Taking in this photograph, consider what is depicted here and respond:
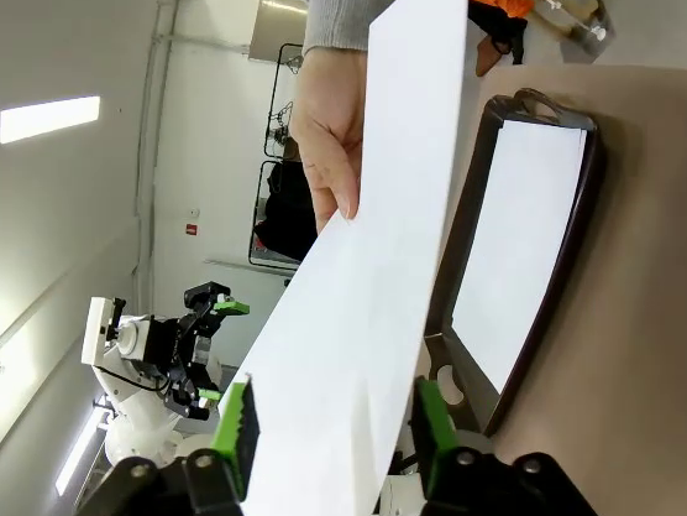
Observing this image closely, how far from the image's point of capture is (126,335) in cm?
46.9

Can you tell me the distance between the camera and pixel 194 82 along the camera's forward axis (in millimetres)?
3813

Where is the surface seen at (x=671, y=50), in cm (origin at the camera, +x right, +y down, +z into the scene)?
(111.3, -70.3, 109.6)

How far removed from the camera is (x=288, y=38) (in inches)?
143.67

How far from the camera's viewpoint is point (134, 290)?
13.603 ft

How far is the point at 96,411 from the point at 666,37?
4.557 meters

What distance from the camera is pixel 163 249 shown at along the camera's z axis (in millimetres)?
4471

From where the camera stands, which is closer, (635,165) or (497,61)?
(635,165)

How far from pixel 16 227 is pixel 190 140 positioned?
221.7 cm

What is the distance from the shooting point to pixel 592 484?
0.289 metres

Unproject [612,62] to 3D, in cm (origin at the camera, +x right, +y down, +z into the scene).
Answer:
(107.0, -77.6, 142.9)

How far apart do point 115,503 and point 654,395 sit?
324 millimetres

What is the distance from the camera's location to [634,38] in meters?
1.281

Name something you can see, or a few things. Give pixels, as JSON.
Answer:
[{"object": "sheet", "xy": [360, 318]}]

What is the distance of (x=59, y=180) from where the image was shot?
8.121 feet

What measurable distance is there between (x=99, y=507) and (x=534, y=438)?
41.7cm

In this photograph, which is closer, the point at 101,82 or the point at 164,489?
the point at 164,489

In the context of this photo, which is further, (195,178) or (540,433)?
(195,178)
